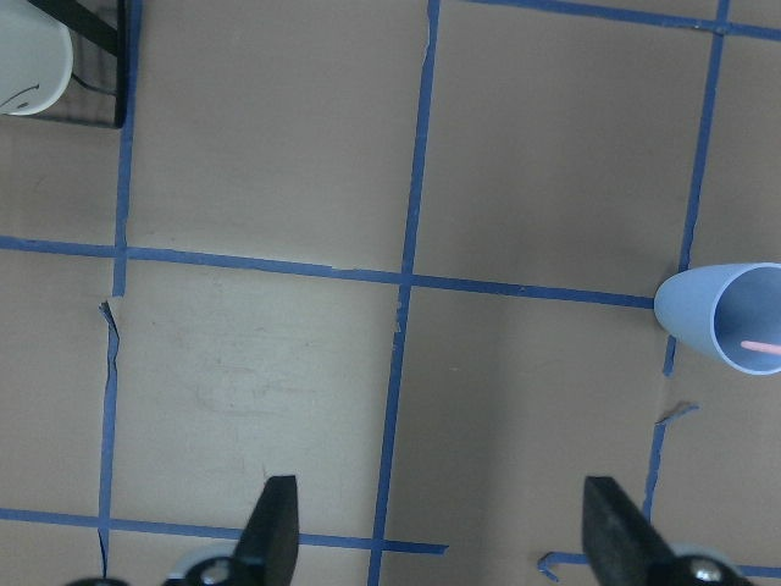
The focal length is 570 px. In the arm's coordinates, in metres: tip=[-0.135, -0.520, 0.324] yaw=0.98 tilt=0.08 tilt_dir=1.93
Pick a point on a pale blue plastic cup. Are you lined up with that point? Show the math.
Pale blue plastic cup: at (734, 305)
Going straight down, the gripper lands at: (393, 344)
Error right in the image ≈ 0.287 m
Error up in the image ≈ 0.028 m
Image right, in the arm's axes = (cos(yaw), sin(yaw)) = (cos(0.98), sin(0.98)) = (0.557, 0.830)
Image up, in the arm's axes = (-sin(yaw), cos(yaw)) = (-0.830, 0.557)
Move = error right · image right + error up · image up = 0.287 · (0.557, 0.830) + 0.028 · (-0.830, 0.557) = (0.137, 0.254) m
Goal = tip + move = (-0.135, -0.520) + (0.137, 0.254) = (0.002, -0.266) m
Distance to move = √(0.137² + 0.254²) = 0.289 m
Lined up (within 0.02 m)? 0.289 ≥ 0.02, so no
